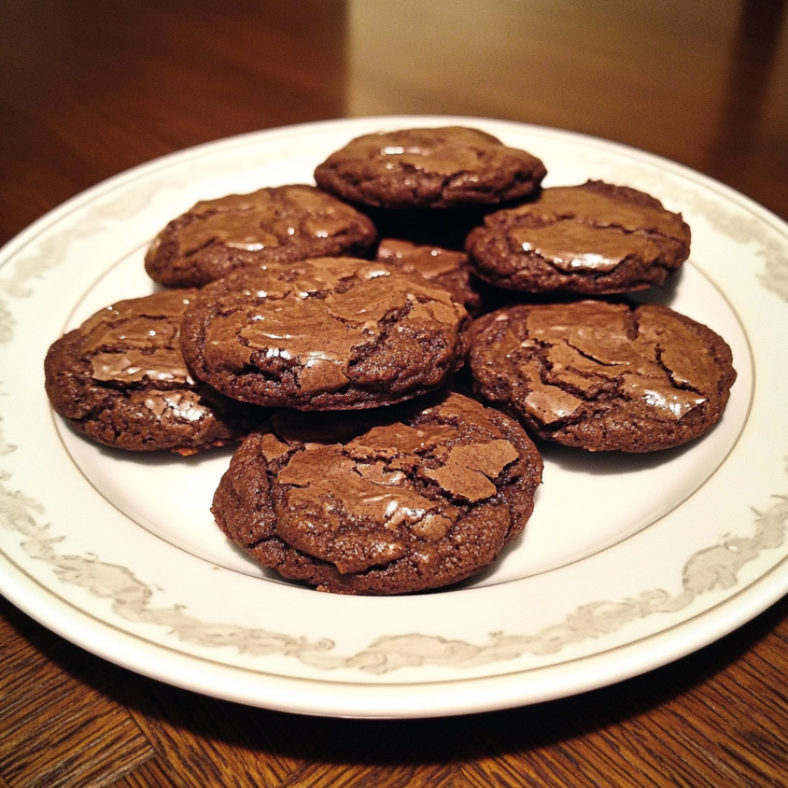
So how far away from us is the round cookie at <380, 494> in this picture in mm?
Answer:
Roughly 292mm
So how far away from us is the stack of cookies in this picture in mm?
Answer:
Roughly 303mm
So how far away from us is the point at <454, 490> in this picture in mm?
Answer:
Roughly 295mm
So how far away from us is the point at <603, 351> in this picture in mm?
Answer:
Roughly 330mm
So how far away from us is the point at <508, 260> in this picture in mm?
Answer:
Roughly 345mm
